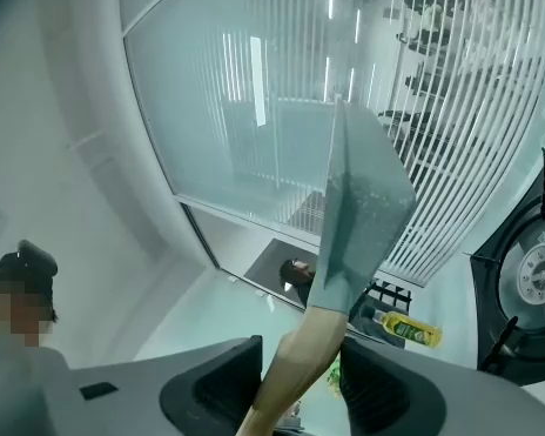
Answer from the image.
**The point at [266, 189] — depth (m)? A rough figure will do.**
It's roughly 0.78 m from the lens.

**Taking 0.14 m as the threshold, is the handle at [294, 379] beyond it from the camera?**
No.

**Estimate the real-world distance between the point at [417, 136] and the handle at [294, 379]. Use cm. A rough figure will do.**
Just about 56 cm.

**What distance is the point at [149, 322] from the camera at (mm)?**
About 1694 mm.

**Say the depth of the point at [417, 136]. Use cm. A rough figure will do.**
Maybe 36 cm.

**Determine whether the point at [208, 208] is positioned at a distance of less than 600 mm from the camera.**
No.

